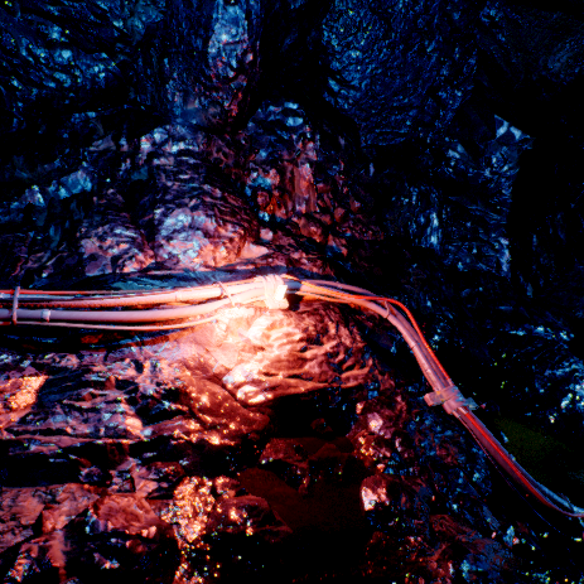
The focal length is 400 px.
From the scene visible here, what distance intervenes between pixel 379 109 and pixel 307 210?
1.39 meters

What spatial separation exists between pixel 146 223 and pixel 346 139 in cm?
242

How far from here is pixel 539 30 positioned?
3582mm

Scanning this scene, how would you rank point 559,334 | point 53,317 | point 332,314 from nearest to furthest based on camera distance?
point 53,317, point 332,314, point 559,334

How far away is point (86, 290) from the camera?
320 cm

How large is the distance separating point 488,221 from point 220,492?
481 cm

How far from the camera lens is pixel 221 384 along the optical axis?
3.03 meters

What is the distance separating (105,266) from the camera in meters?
3.45

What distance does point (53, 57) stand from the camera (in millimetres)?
3785

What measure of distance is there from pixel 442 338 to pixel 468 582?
8.85 feet

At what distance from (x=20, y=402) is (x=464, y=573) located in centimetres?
270

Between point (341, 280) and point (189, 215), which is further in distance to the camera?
point (341, 280)

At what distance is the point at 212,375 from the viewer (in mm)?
3039

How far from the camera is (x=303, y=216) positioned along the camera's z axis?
4642 millimetres

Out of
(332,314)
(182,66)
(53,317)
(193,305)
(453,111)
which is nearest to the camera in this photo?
(53,317)

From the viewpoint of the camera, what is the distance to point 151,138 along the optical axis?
13.3 ft

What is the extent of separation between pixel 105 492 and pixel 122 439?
294 mm

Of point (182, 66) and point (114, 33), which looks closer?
point (114, 33)

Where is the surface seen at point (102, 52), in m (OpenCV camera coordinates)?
(-1.79, -2.28, 3.88)

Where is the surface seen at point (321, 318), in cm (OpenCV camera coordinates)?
(26, 24, 358)

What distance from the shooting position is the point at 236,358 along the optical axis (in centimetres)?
318

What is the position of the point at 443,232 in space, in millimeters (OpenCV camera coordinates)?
(2002, -781, 5244)

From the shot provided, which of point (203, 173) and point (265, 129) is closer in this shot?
point (203, 173)
